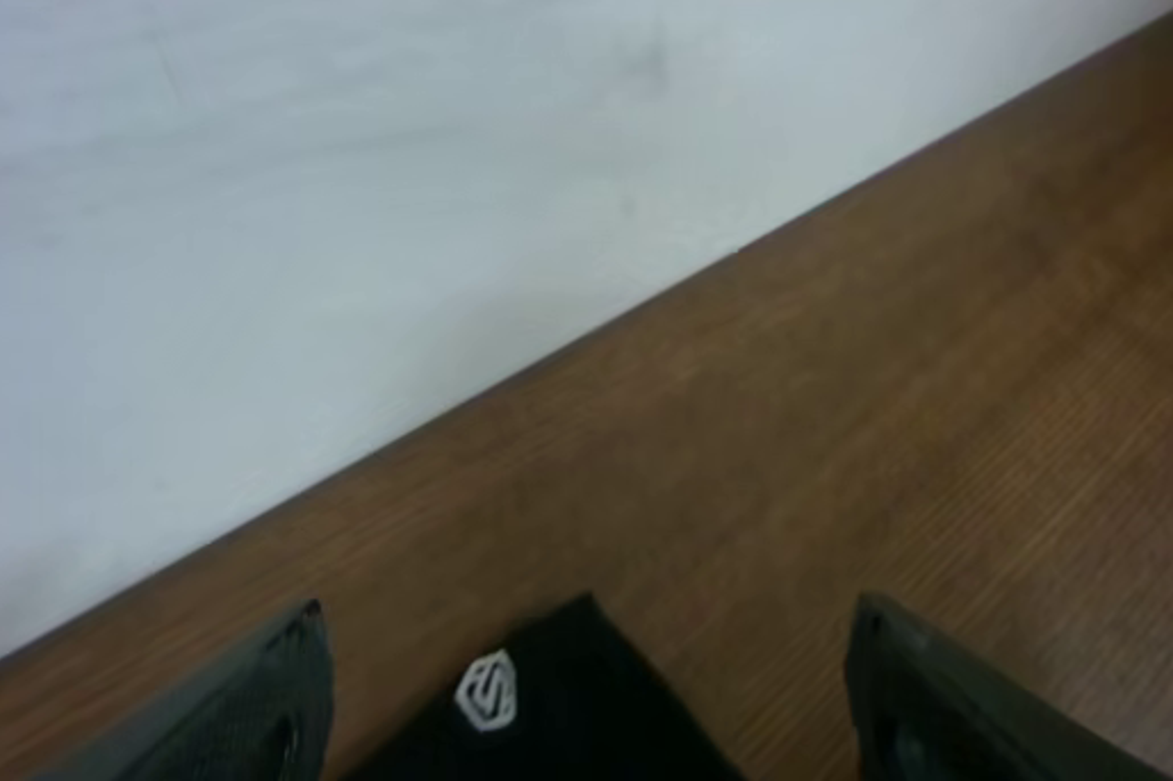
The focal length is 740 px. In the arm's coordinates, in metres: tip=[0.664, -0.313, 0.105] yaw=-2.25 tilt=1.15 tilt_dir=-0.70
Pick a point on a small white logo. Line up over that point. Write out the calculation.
Small white logo: pixel (488, 691)
Where the gripper would land: below the image
Gap right in the image ≈ -0.021 m
Gap up in the image ≈ 0.023 m
Image right, in the arm's axes = (cos(yaw), sin(yaw)) = (cos(-2.25), sin(-2.25)) = (-0.628, -0.778)
Image up, in the arm's axes = (-sin(yaw), cos(yaw)) = (0.778, -0.628)
Move = gap right × image right + gap up × image up = -0.021 × (-0.628, -0.778) + 0.023 × (0.778, -0.628) = (0.031, 0.002) m
Target = tip + move = (0.664, -0.313) + (0.031, 0.002) = (0.695, -0.311) m
Length of the move = √(0.031² + 0.002²) = 0.031 m
Lined up before moving (within 0.02 m)? 0.031 ≥ 0.02, so no
